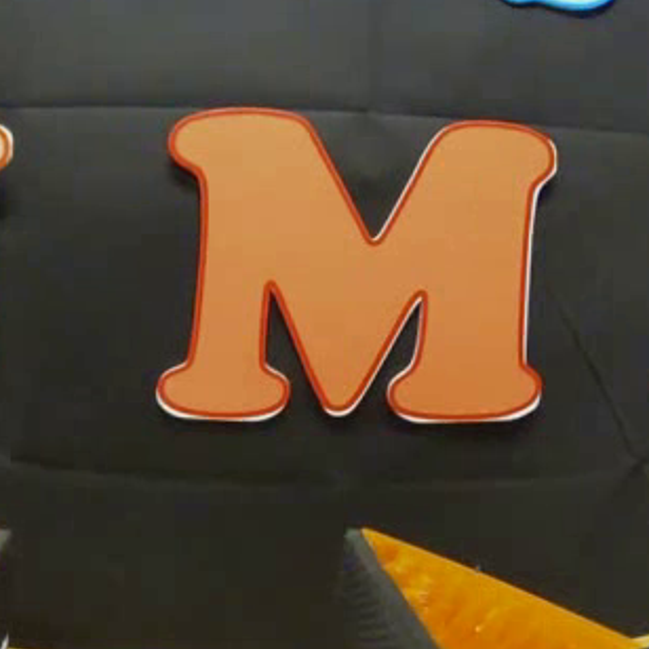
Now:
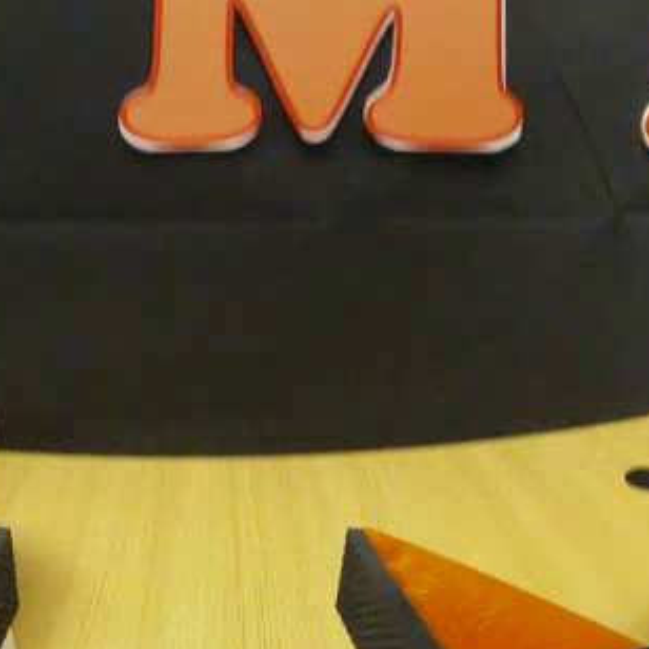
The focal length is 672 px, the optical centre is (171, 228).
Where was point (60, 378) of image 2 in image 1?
[81, 597]
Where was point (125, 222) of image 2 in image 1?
[155, 475]
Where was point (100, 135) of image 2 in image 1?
[138, 402]
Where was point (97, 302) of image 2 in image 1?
[123, 542]
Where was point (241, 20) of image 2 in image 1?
[275, 304]
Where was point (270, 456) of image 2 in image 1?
out of view
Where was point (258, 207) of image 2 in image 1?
[280, 472]
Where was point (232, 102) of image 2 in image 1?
[263, 381]
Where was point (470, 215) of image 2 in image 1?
[485, 478]
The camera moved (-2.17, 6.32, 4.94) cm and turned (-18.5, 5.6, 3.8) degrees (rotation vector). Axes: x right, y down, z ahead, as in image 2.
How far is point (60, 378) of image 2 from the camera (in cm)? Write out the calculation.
In image 1: (81, 597)
Lens distortion: too large to triangulate
Depth by eye ≈ 57.9 cm
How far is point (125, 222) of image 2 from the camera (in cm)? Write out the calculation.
In image 1: (155, 475)
Lens distortion: too large to triangulate
Depth by eye ≈ 53.0 cm
